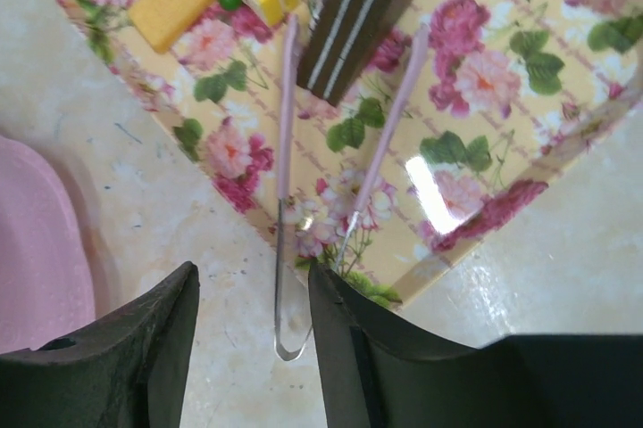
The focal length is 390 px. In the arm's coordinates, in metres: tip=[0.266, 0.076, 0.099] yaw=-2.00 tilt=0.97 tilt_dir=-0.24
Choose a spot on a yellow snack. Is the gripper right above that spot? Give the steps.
Yellow snack: pixel (162, 18)
Where the gripper would land: (294, 261)
Offset right in the picture ≈ -0.079 m
Offset up in the picture ≈ 0.148 m
Picture right, in the arm's axes = (cos(yaw), sin(yaw)) = (cos(-2.00), sin(-2.00)) = (-0.416, -0.909)
Picture up, in the arm's axes = (-sin(yaw), cos(yaw)) = (0.909, -0.416)
Move = offset right × picture right + offset up × picture up = -0.079 × (-0.416, -0.909) + 0.148 × (0.909, -0.416) = (0.167, 0.010) m
New position = tip + move = (0.266, 0.076) + (0.167, 0.010) = (0.433, 0.086) m
Distance to move = √(0.167² + 0.010²) = 0.167 m
Lined up (within 0.02 m)? 0.167 ≥ 0.02, so no
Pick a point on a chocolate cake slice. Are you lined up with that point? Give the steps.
Chocolate cake slice: pixel (354, 24)
Where the gripper would land: (294, 261)
Offset right in the picture ≈ 0.037 m
Offset up in the picture ≈ 0.117 m
Picture right, in the arm's axes = (cos(yaw), sin(yaw)) = (cos(-2.00), sin(-2.00)) = (-0.416, -0.909)
Picture up, in the arm's axes = (-sin(yaw), cos(yaw)) = (0.909, -0.416)
Move = offset right × picture right + offset up × picture up = 0.037 × (-0.416, -0.909) + 0.117 × (0.909, -0.416) = (0.091, -0.082) m
New position = tip + move = (0.266, 0.076) + (0.091, -0.082) = (0.357, -0.006) m
Distance to move = √(0.091² + (-0.082)²) = 0.122 m
Lined up (within 0.02 m)? 0.122 ≥ 0.02, so no
